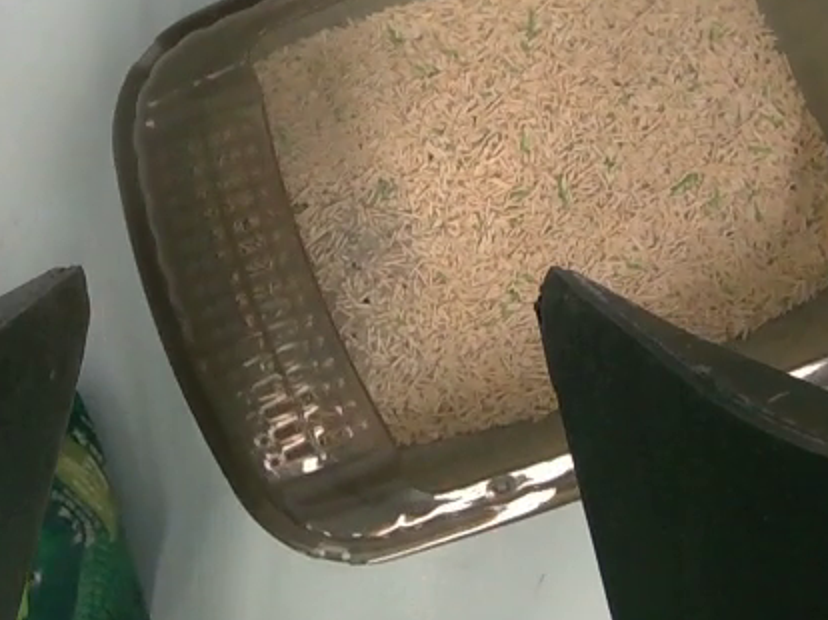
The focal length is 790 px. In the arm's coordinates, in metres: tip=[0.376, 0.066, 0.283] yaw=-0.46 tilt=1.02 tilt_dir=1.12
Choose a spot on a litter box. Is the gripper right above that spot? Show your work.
Litter box: pixel (313, 461)
Spot straight below the gripper: (331, 293)
Offset right in the picture ≈ -0.008 m
Offset up in the picture ≈ -0.072 m
Picture right, in the arm's axes = (cos(yaw), sin(yaw)) = (cos(-0.46), sin(-0.46)) = (0.896, -0.444)
Picture up, in the arm's axes = (-sin(yaw), cos(yaw)) = (0.444, 0.896)
Move = offset right × picture right + offset up × picture up = -0.008 × (0.896, -0.444) + (-0.072) × (0.444, 0.896) = (-0.039, -0.061) m
New position = tip + move = (0.376, 0.066) + (-0.039, -0.061) = (0.337, 0.005) m
Length of the move = √((-0.039)² + (-0.061)²) = 0.072 m
Lined up (within 0.02 m)? 0.072 ≥ 0.02, so no
